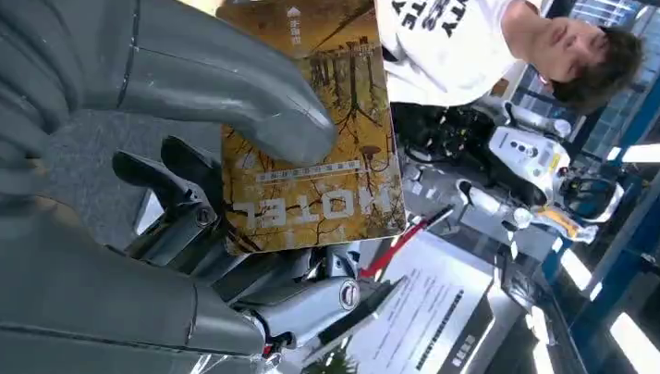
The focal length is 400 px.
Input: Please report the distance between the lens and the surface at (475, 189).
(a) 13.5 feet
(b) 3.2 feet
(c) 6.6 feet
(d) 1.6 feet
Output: c
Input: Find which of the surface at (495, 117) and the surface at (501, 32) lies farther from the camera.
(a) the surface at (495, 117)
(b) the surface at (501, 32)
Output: a
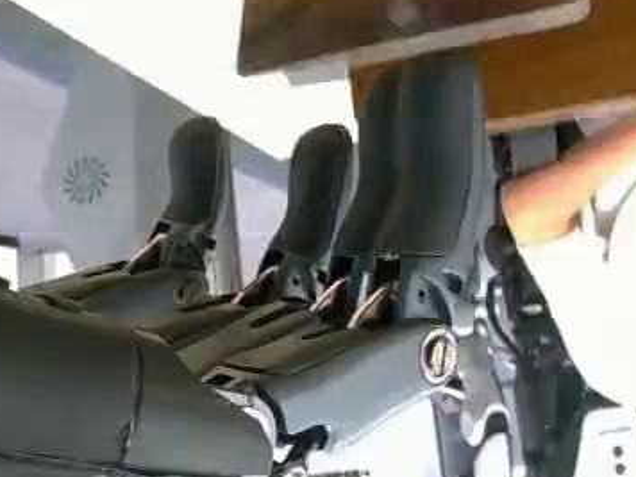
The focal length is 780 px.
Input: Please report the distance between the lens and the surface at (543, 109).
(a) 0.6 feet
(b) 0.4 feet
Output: a
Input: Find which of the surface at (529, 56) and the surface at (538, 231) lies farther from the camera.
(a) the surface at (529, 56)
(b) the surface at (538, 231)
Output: b
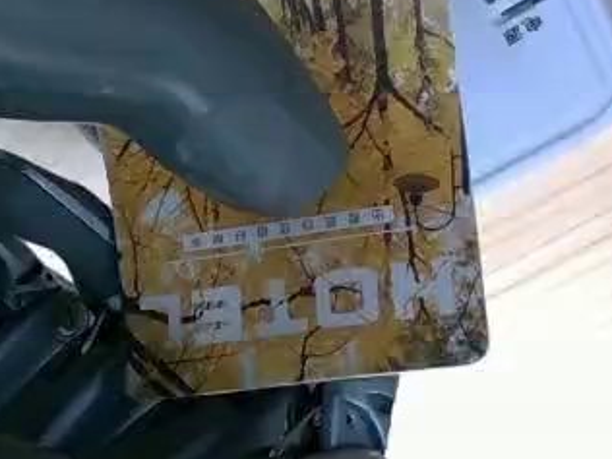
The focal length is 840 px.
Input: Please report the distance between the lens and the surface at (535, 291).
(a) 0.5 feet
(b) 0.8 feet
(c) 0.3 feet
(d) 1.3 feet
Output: b
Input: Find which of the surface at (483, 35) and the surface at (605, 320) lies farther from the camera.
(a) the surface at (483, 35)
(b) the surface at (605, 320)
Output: b
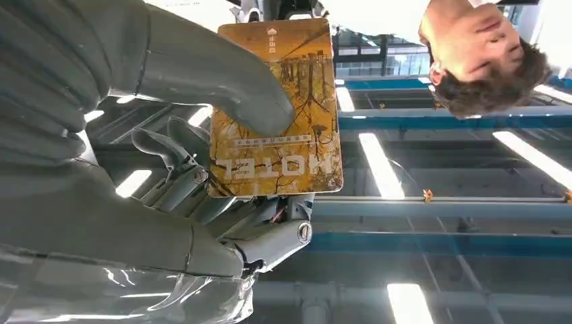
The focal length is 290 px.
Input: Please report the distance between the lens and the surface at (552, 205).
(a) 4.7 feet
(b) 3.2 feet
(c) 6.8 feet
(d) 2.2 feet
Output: c
